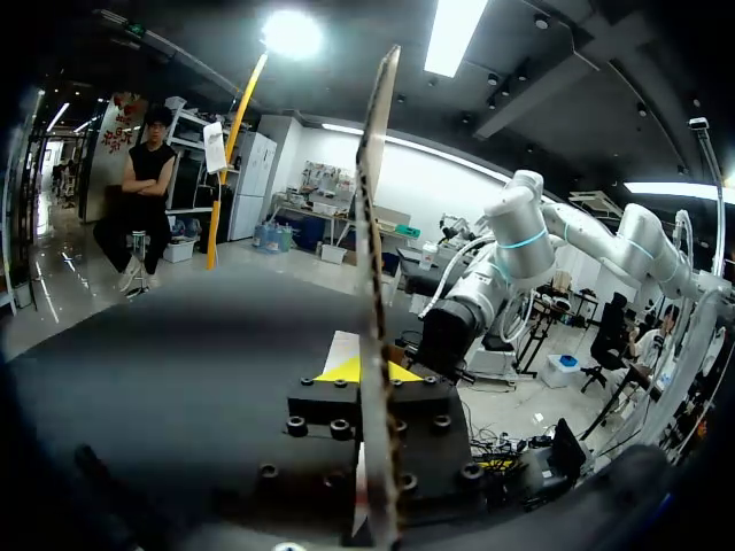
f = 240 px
The spot at <198, 303> lies at roughly 0.42 m from the camera.
In camera coordinates, the spot at <526, 385> has a depth of 1.69 m.
The distance between the camera and the spot at <200, 119> comes out to 2.02 m.
Between the spot at <281, 170> and the spot at <182, 231>, the one that comes first in depth is the spot at <182, 231>.
The distance from the camera to the spot at <213, 115> is 2.29 m.
